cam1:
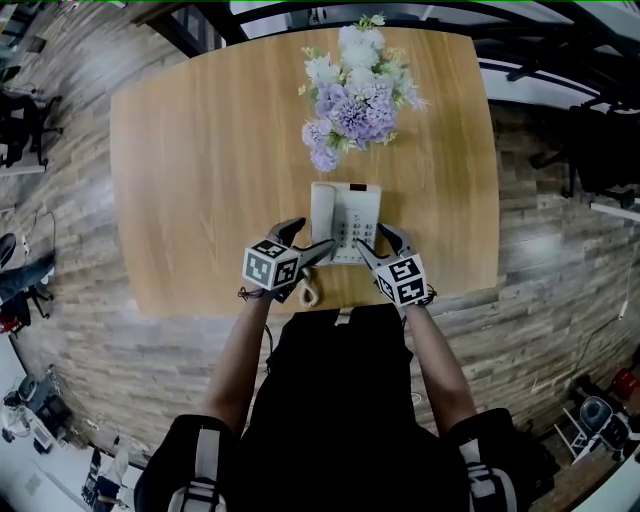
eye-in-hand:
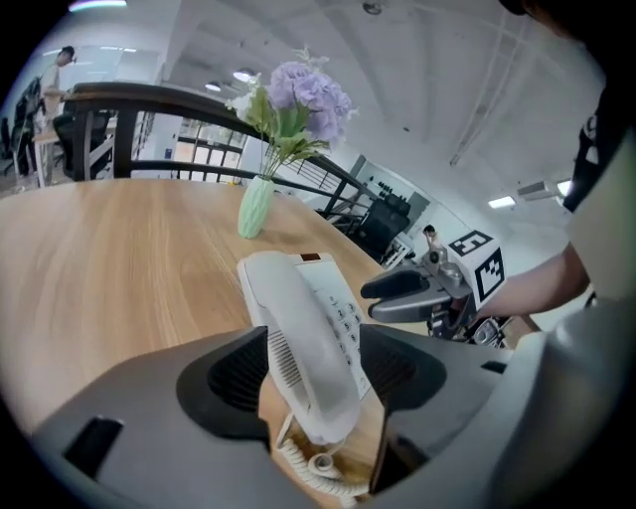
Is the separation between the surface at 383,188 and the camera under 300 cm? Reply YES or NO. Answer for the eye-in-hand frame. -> NO
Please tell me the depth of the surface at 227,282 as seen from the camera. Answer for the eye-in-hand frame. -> approximately 20.3 cm
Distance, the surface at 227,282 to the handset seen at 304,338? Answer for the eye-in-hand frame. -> approximately 15.2 cm
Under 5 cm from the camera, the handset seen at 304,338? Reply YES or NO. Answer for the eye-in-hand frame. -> NO
